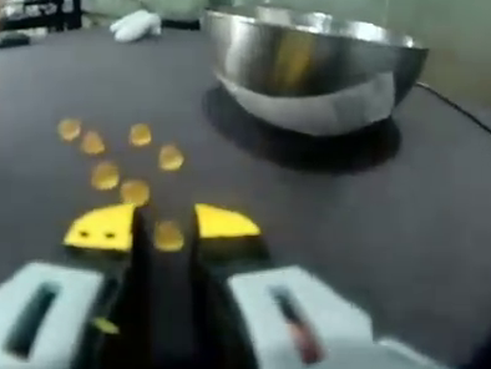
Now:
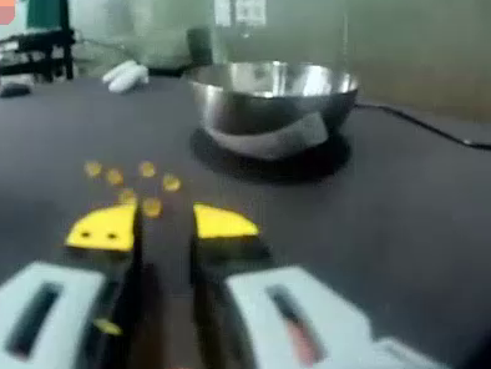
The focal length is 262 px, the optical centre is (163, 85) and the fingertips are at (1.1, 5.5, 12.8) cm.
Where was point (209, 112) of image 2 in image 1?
[235, 63]
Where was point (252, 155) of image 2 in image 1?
[289, 126]
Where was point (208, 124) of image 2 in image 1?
[232, 79]
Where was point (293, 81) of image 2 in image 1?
[343, 33]
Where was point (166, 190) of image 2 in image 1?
[164, 168]
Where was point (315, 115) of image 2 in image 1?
[385, 76]
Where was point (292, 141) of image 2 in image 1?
[347, 112]
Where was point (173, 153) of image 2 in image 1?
[180, 118]
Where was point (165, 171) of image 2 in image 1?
[163, 141]
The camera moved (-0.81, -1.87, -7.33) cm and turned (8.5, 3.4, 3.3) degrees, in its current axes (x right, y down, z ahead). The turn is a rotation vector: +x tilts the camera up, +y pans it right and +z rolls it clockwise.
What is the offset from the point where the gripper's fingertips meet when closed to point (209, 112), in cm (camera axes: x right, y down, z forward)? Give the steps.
Match in image 1: (235, 63)
Lens distortion: too large to triangulate
Depth ≈ 24.1 cm
Right of the camera = (x − centre x) × depth ÷ focal length = (209 − 163) × 24.1 ÷ 262 = 4.2 cm
Down from the camera = (y − centre y) × depth ÷ focal length = (112 − 85) × 24.1 ÷ 262 = 2.5 cm
Offset = (right, down, depth) − fingertips = (4.2, 2.5, 24.1) − (1.1, 5.5, 12.8) = (3.1, -3.0, 11.3) cm
Between the fingers? no
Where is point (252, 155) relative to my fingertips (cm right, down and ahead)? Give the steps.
Match in image 1: (289, 126)
Lens distortion: too large to triangulate
Depth ≈ 23.9 cm
Right of the camera ≈ 8.7 cm
Down from the camera ≈ 6.8 cm
Offset = (right, down, depth) − fingertips = (8.7, 6.8, 23.9) − (1.1, 5.5, 12.8) = (7.6, 1.3, 11.1) cm
Between the fingers? no
